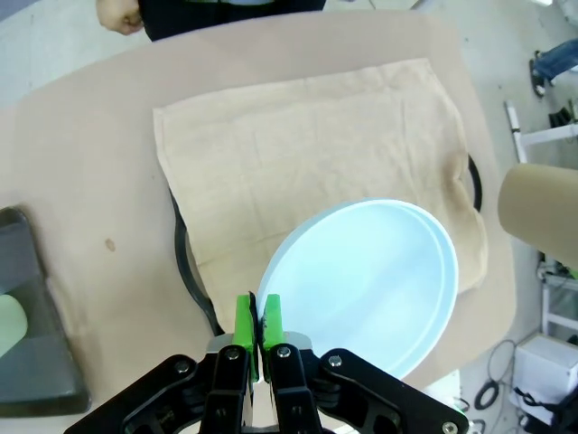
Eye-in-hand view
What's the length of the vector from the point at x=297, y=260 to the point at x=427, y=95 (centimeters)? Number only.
38.2

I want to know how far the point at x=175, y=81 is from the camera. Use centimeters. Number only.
37.2

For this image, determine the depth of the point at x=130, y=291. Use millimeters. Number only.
369

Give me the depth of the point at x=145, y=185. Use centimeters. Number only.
36.9

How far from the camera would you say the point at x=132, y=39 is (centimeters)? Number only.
114.9

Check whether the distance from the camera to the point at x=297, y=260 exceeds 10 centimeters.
yes

